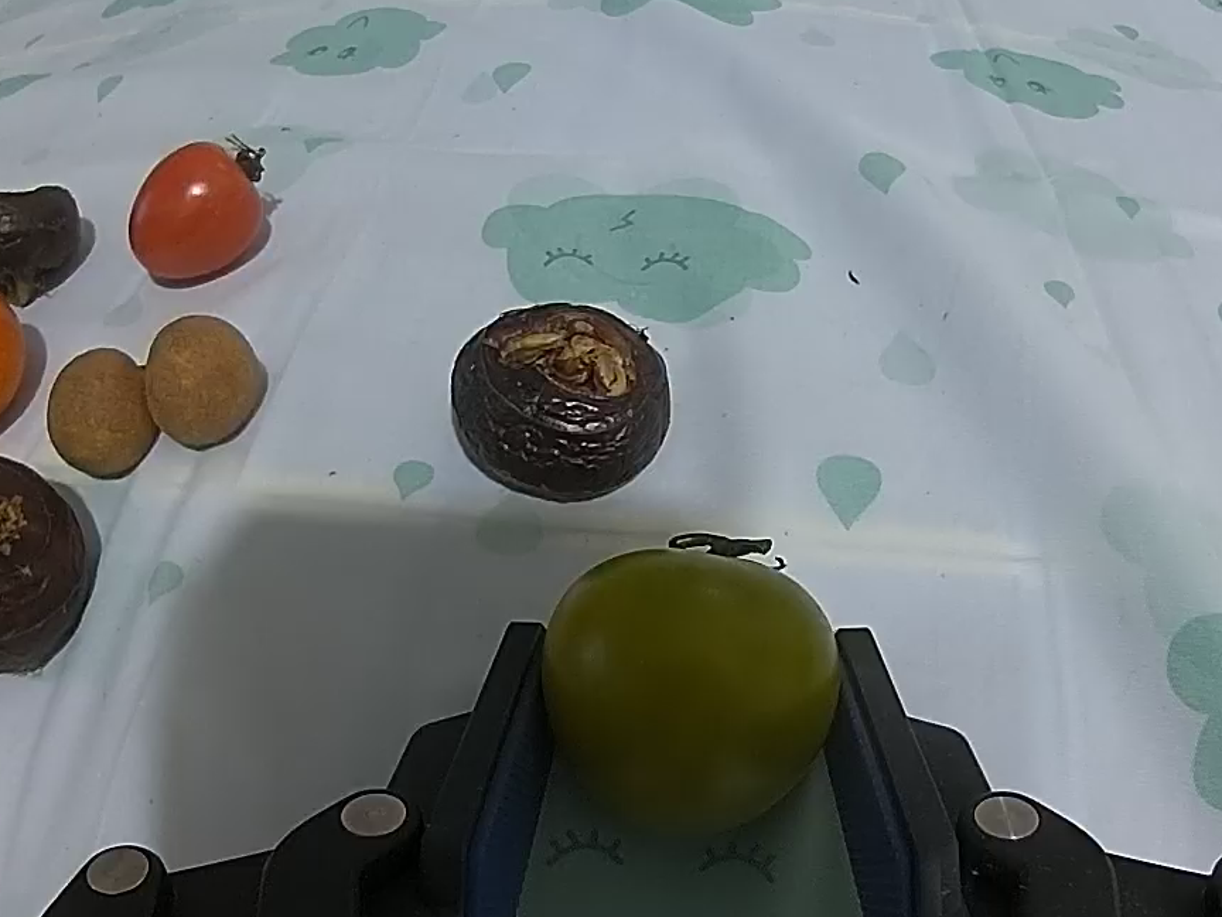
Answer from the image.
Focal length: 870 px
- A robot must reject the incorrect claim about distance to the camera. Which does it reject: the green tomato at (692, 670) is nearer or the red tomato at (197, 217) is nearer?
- the red tomato is nearer
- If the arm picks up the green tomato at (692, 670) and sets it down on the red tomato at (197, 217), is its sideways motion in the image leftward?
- yes
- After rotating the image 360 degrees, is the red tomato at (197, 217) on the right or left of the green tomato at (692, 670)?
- left
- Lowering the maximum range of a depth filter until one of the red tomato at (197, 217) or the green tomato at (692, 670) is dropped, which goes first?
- the red tomato
